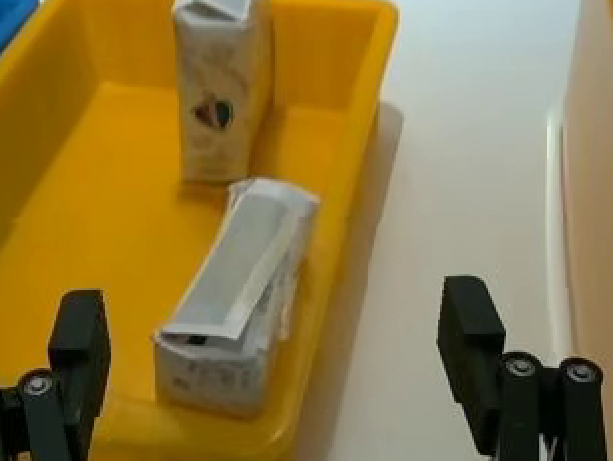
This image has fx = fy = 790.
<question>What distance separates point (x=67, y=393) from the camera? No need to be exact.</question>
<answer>15 cm</answer>
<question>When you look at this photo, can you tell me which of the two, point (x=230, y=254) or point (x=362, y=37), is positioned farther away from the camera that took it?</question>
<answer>point (x=362, y=37)</answer>
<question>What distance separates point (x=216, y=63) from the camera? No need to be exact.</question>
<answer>34 cm</answer>
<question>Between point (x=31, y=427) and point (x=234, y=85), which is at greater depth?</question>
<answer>point (x=234, y=85)</answer>
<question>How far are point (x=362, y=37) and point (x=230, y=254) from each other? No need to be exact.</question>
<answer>21 cm</answer>
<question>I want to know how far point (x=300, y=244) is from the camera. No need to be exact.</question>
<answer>24 cm</answer>
